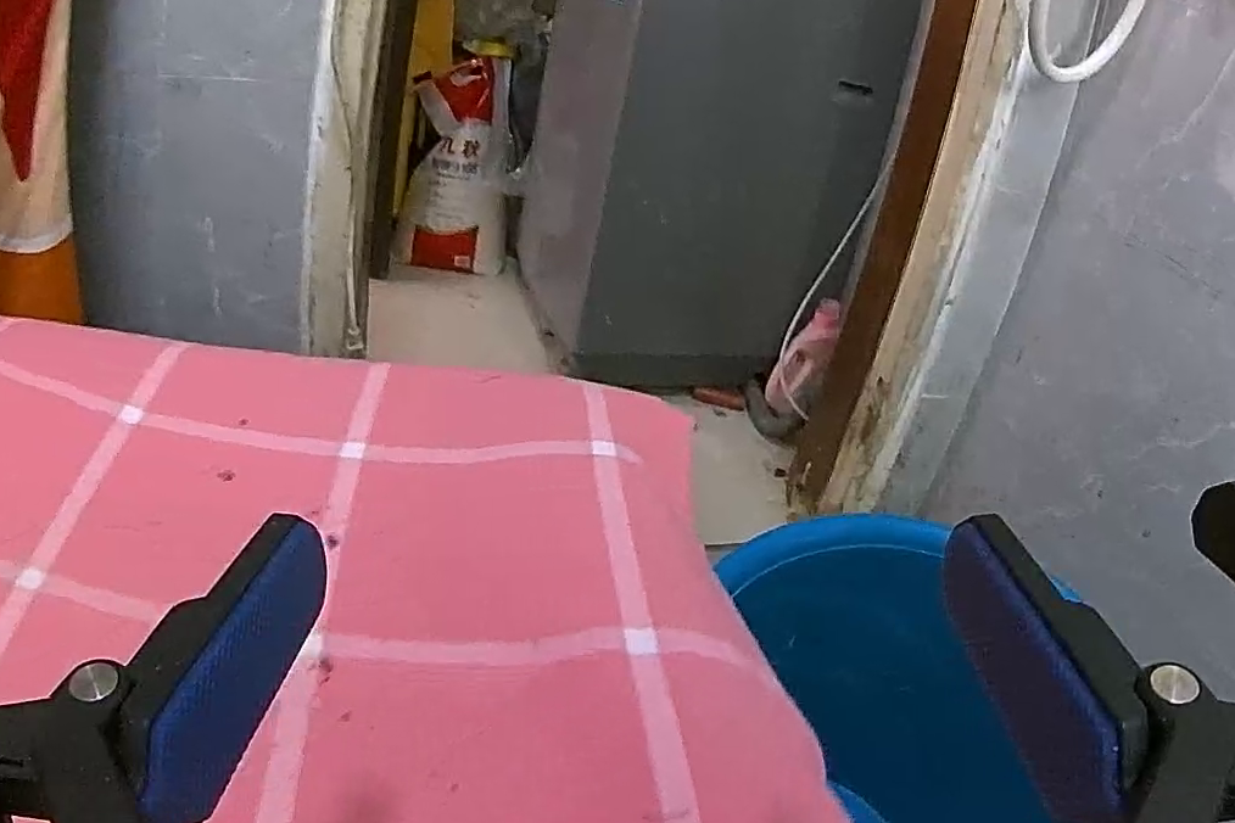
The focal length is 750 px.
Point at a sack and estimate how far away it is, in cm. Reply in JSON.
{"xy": [456, 195], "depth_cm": 157.1}
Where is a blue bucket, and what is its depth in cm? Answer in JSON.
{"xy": [842, 606], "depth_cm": 43.5}
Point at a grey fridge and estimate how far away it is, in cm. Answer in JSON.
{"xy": [733, 40], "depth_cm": 105.3}
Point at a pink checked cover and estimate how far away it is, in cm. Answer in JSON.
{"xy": [531, 821], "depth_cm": 15.6}
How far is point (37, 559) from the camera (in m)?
0.187
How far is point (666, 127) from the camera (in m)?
1.087
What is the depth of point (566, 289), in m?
1.263
